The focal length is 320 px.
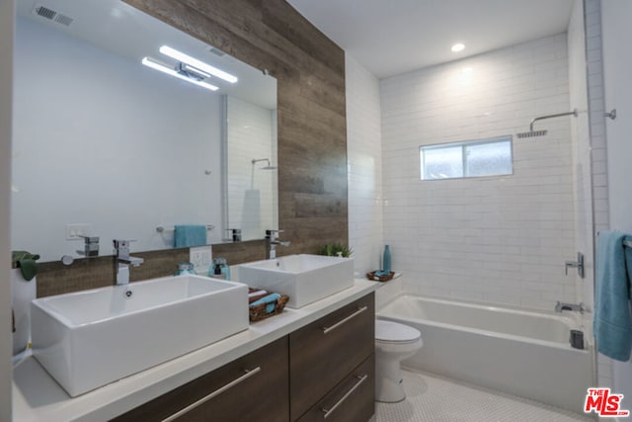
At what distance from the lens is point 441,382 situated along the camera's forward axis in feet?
8.54

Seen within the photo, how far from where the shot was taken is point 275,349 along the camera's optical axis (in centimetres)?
123

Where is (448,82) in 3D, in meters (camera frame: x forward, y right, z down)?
(3.35, 1.37, -1.33)

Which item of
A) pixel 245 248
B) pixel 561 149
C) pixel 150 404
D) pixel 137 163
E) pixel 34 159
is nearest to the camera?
pixel 150 404

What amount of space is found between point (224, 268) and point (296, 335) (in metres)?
0.54

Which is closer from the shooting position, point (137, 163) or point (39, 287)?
point (39, 287)

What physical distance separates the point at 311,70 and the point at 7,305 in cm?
247

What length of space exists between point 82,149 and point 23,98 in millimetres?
237

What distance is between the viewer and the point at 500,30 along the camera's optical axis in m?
2.79

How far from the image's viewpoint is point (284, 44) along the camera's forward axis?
235 cm

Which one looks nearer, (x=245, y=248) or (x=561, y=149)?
(x=245, y=248)

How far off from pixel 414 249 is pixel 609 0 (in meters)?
2.44

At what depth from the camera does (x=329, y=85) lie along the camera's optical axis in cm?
285

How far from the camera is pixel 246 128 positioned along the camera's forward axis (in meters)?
2.03

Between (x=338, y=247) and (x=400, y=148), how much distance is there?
5.29 ft

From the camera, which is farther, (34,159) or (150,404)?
(34,159)

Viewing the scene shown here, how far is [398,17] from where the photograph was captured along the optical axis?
2586mm

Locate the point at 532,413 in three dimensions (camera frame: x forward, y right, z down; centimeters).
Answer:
(219, 146, 137)

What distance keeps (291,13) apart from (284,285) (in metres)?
2.03

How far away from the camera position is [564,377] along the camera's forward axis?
2246 mm

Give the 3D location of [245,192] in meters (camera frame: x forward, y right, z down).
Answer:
(2.02, -0.44, -0.12)

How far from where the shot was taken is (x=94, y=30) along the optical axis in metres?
1.34

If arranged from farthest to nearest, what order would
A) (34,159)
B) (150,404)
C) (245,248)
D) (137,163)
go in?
(245,248) > (137,163) > (34,159) > (150,404)
